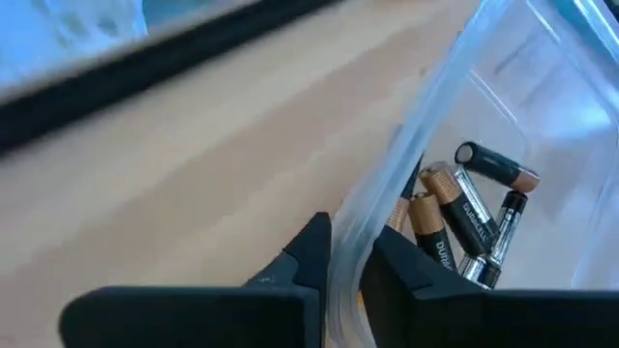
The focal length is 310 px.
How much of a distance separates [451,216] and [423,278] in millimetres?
98

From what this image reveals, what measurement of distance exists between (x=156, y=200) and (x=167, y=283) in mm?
48

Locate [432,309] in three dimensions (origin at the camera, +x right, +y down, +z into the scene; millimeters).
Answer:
(19, 21, 49)

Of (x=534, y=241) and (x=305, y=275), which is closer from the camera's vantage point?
(x=305, y=275)

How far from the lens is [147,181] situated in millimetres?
184

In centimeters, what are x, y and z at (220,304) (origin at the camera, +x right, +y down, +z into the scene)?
(-1.0, 1.4, 3.5)

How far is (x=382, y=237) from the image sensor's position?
8.6 centimetres

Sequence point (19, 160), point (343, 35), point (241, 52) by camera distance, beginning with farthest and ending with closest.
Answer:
point (343, 35) > point (241, 52) > point (19, 160)

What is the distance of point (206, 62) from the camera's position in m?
0.224

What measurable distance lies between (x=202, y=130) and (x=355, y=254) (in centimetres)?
15.7

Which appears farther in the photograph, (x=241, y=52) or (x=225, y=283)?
(x=241, y=52)

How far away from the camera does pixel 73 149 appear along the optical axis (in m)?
0.180

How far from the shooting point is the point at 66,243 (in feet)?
0.529

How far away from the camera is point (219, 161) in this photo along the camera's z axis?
0.662ft

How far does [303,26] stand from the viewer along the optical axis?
274 millimetres

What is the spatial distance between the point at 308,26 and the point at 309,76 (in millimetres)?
58

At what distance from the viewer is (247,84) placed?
0.759 ft

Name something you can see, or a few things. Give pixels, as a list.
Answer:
- tub (542,106)
